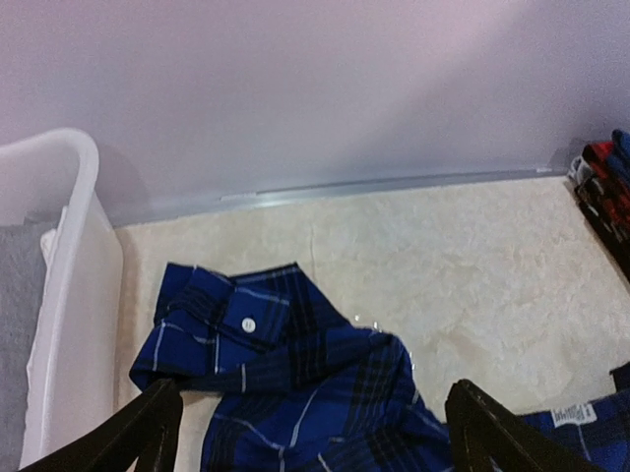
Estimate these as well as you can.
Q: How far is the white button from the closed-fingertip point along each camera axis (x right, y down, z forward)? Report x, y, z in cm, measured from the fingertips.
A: (-5.8, 3.2, 19.7)
